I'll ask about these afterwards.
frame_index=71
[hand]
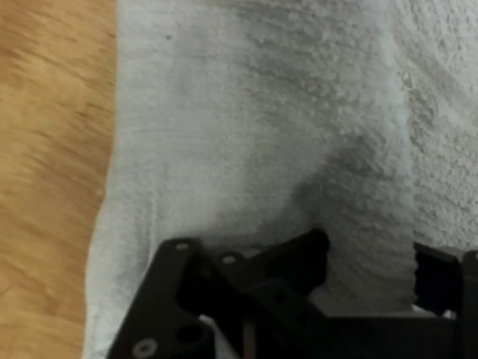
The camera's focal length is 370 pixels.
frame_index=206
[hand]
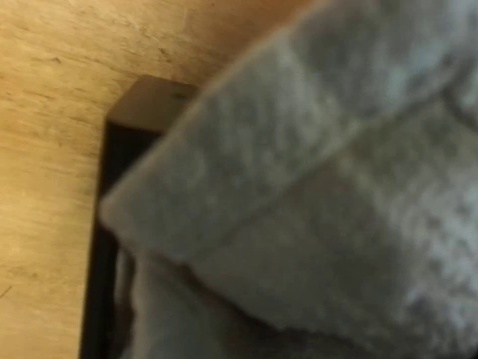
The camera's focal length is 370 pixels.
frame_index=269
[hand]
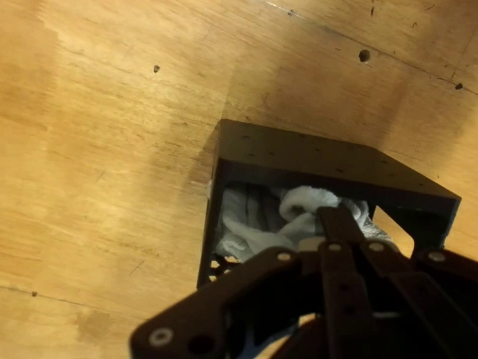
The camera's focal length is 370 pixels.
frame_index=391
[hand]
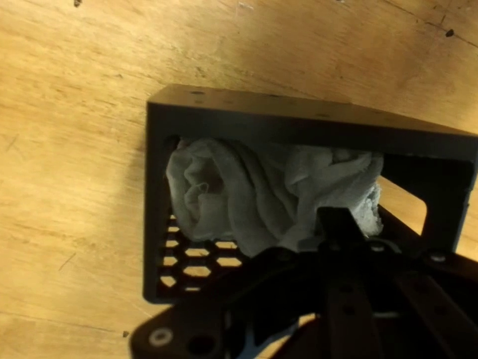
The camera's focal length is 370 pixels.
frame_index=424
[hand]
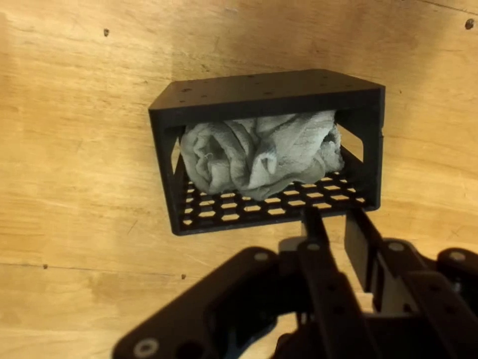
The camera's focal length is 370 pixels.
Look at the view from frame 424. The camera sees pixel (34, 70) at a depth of 12.4 inches.
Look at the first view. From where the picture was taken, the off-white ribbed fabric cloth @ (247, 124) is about 5.3 inches away.
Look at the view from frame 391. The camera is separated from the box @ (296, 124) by 5.3 inches.
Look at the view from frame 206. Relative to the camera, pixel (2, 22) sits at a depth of 7.2 inches.
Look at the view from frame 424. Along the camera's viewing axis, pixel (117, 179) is 13.8 inches out.
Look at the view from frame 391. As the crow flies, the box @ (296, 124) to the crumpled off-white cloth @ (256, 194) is 2.7 inches.
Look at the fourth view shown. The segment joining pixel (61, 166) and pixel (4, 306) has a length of 4.6 inches.
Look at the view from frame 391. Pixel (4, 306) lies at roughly 11.2 inches from the camera.
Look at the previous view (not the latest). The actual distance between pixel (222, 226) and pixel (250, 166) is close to 1.4 inches.
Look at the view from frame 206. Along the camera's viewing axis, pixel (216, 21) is 7.7 inches out.
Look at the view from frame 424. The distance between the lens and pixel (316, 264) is 4.5 inches.
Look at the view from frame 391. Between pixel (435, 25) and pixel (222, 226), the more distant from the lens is pixel (435, 25).
